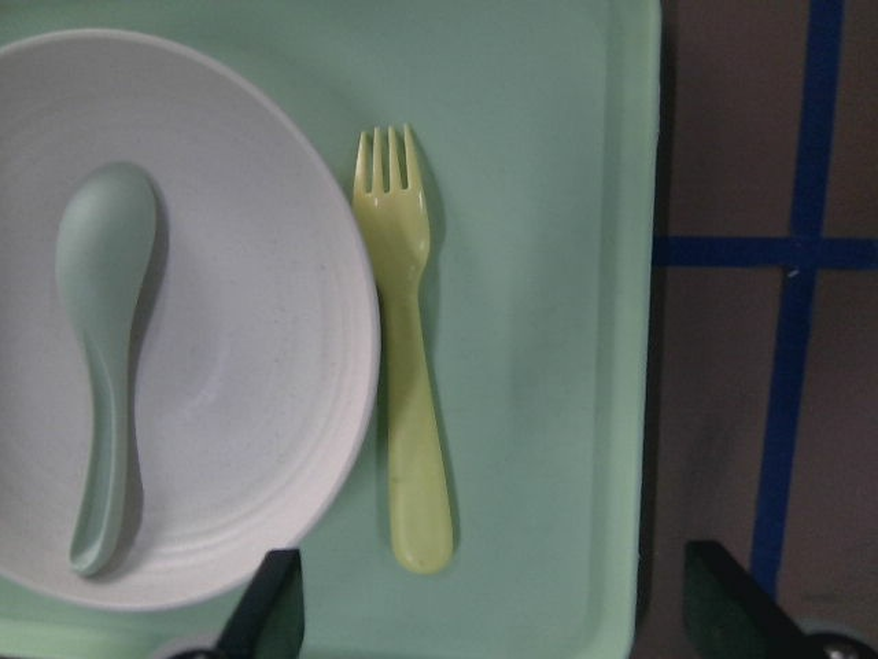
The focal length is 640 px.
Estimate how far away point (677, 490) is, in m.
0.218
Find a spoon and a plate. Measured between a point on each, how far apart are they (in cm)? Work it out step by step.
Spoon: at (107, 223), depth ~ 21.7 cm
Plate: at (257, 321), depth ~ 22.4 cm
Gap across the image ~ 6.0 cm
Depth gap = 22.4 - 21.7 = 0.7 cm
Straight-line distance = sqrt(gap across the image**2 + depth gap**2) = sqrt(6.0**2 + 0.7**2) = 6.0 cm
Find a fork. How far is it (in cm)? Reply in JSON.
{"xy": [391, 213], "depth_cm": 21.2}
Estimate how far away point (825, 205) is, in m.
0.200
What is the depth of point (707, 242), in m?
0.207
